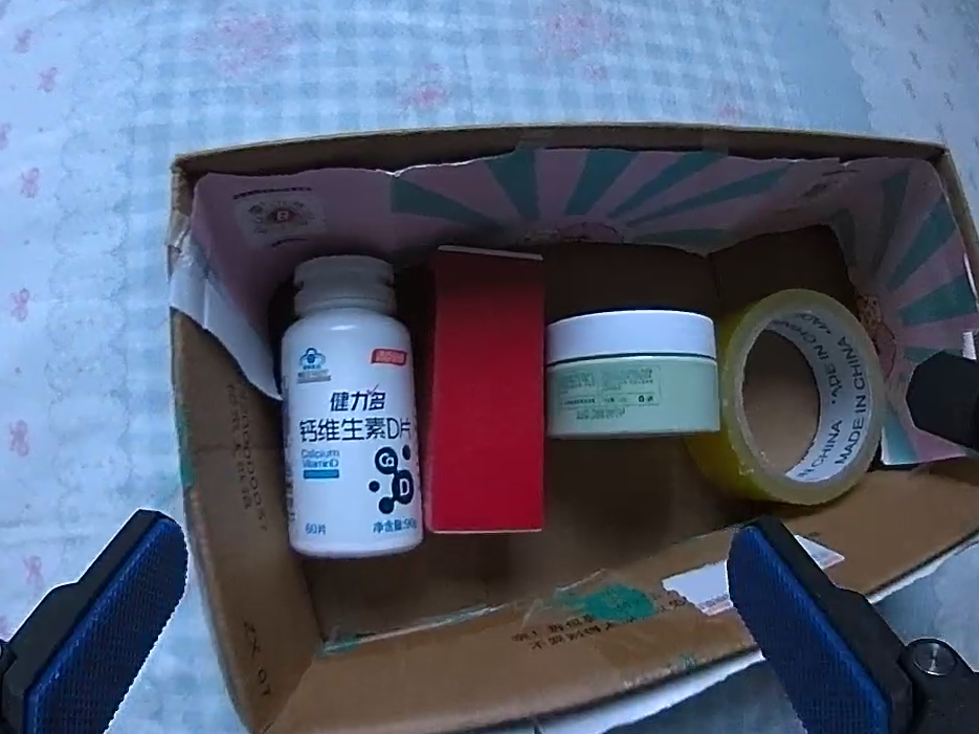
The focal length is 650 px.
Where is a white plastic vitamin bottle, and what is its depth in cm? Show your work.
Location: (354, 418)
Endpoints: (341, 256), (357, 558)
Size in pixels = sqrt((357 - 341)^2 + (558 - 256)^2) = 302 px
Real size ≈ 10.4 cm
Distance from the camera = focal length * real size / size in pixels = 650 * 10.4 / 302 = 22.4 cm
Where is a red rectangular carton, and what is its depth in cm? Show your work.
Location: (487, 391)
Endpoints: (484, 250), (484, 532)
Size in pixels = 532 - 250 = 282 px
Real size ≈ 10.0 cm
Distance from the camera = focal length * real size / size in pixels = 650 * 10.0 / 282 = 23.0 cm
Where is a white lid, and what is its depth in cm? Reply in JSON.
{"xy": [631, 334], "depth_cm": 21.4}
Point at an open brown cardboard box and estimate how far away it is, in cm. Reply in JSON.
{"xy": [291, 680], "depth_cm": 17.5}
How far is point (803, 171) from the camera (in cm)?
21.6
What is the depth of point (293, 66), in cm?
27.8
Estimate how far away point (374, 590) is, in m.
0.240
